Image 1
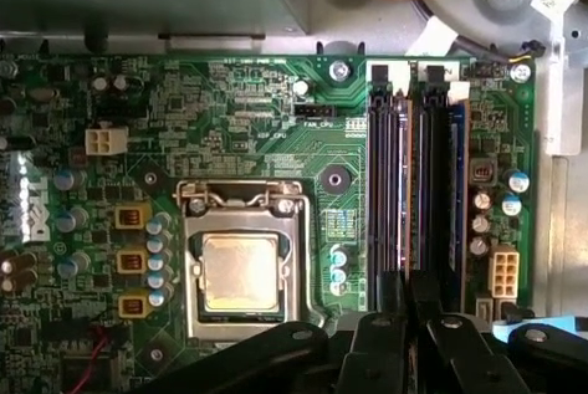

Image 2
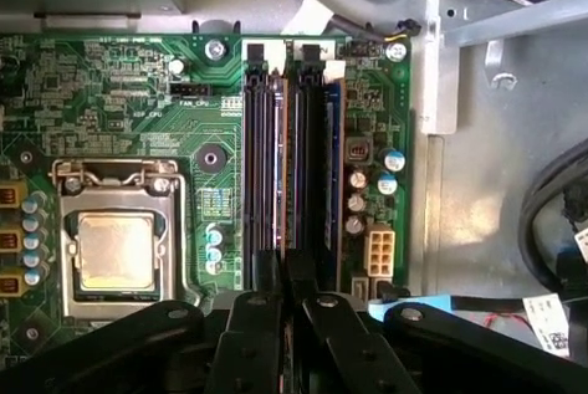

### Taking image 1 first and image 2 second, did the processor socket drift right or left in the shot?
left

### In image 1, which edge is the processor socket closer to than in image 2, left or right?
right

